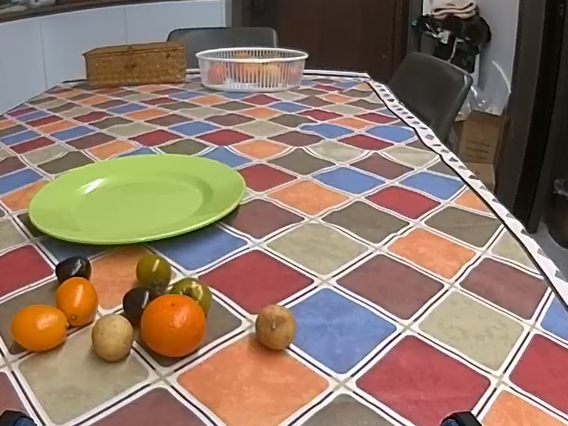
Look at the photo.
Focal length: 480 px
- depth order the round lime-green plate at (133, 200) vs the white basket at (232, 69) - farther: The white basket
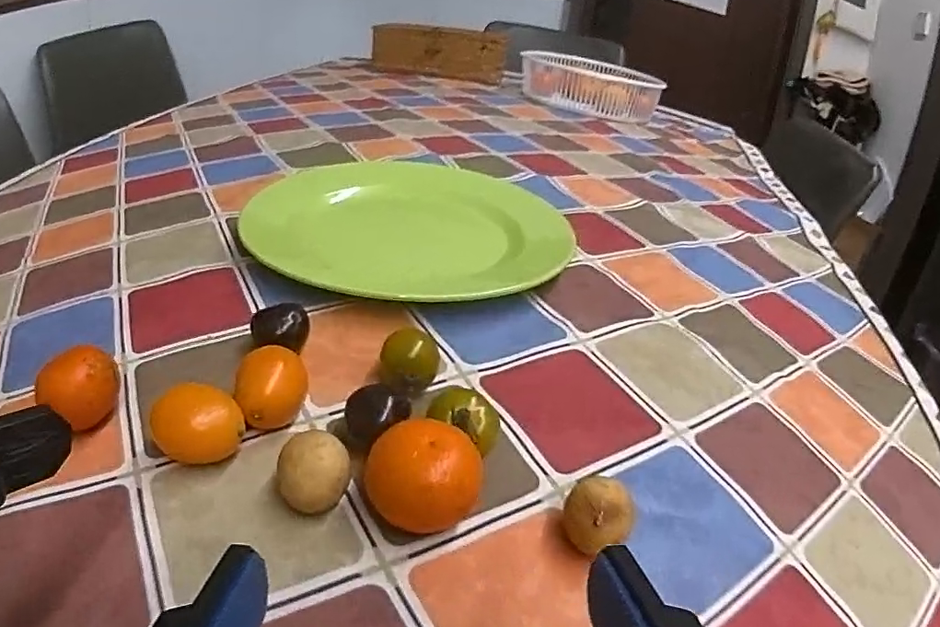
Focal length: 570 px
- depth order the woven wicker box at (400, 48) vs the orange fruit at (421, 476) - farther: The woven wicker box
